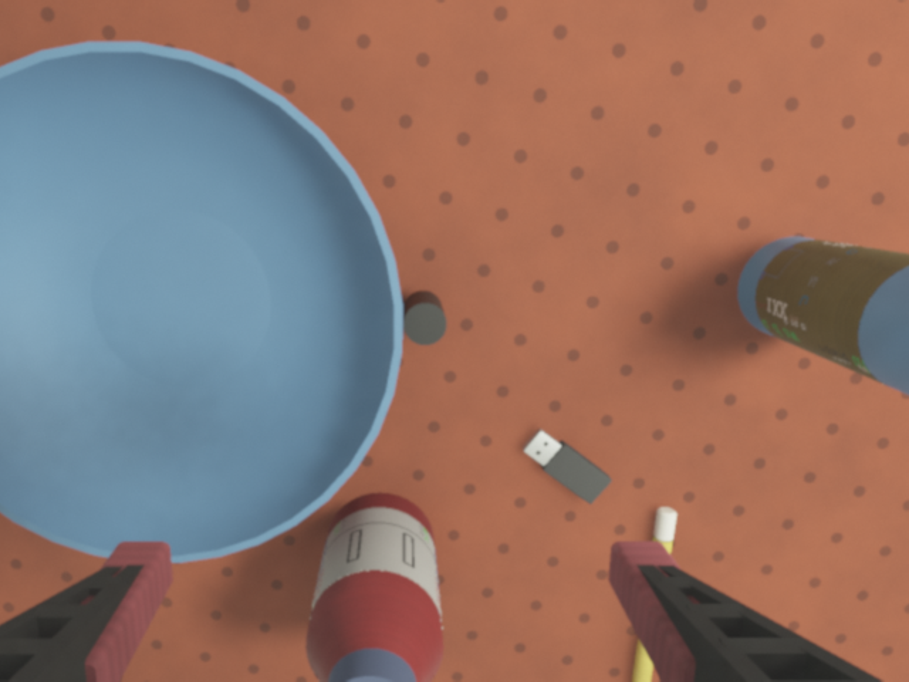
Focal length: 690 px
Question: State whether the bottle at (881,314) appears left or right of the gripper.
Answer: Right

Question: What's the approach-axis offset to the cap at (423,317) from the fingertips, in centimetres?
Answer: 15.5 centimetres

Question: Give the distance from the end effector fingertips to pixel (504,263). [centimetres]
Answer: 19.3 centimetres

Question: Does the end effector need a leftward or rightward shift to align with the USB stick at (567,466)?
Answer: Right

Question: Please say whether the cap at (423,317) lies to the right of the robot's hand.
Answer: Yes

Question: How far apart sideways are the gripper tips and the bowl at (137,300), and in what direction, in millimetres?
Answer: Left: 108 millimetres

